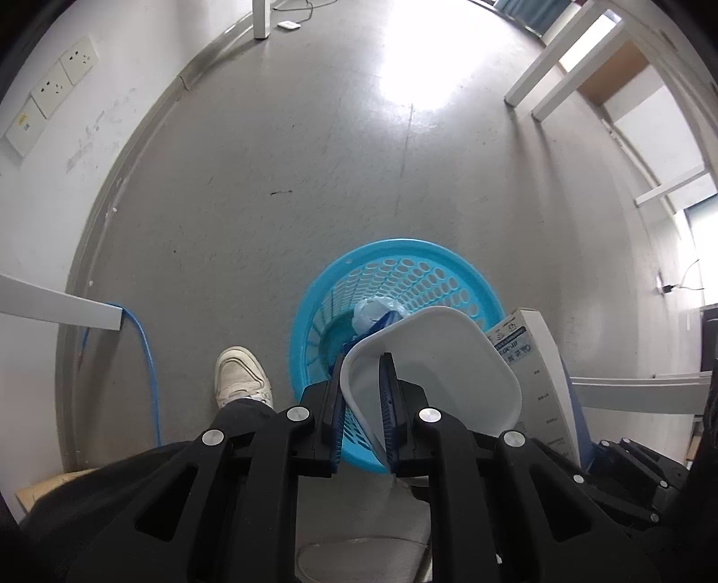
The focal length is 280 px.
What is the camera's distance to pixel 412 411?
8.3 centimetres

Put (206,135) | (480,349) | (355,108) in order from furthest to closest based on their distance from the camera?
1. (355,108)
2. (206,135)
3. (480,349)

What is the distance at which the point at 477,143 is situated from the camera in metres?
0.69

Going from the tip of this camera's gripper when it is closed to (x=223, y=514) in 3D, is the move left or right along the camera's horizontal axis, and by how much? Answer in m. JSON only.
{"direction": "left", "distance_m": 0.035}

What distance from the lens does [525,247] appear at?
2.145 ft

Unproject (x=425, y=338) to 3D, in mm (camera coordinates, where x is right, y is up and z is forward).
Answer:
(26, -17, 112)

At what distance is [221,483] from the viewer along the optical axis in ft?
0.17

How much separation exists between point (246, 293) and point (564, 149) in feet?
4.30

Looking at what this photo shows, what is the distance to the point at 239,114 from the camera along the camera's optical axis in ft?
1.82

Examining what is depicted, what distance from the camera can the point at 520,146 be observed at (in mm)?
742

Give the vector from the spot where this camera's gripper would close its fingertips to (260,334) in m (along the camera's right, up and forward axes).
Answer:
(-0.189, -0.035, 0.357)

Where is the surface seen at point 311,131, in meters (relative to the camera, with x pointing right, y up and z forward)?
(-0.125, 0.409, 0.585)

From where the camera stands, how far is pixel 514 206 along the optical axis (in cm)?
67.3

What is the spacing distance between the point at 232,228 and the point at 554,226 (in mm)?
903

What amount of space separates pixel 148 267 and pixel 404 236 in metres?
0.56

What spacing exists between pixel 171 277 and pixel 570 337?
40.66 inches

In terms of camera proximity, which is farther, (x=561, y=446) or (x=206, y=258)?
(x=206, y=258)

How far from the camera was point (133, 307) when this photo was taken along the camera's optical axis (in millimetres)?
434

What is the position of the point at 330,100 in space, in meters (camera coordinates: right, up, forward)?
(-0.088, 0.540, 0.615)

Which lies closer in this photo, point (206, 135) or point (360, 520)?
point (360, 520)

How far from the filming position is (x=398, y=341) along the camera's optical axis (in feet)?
0.36

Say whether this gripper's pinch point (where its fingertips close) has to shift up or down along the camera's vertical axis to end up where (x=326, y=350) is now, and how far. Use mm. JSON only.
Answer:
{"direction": "down", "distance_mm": 61}

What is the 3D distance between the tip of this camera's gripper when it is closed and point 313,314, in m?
0.17

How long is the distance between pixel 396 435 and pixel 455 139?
82.4 centimetres

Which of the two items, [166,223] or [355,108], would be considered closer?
[166,223]

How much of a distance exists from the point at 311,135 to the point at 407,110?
0.31m

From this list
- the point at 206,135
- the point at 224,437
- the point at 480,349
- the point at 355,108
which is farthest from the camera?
the point at 355,108
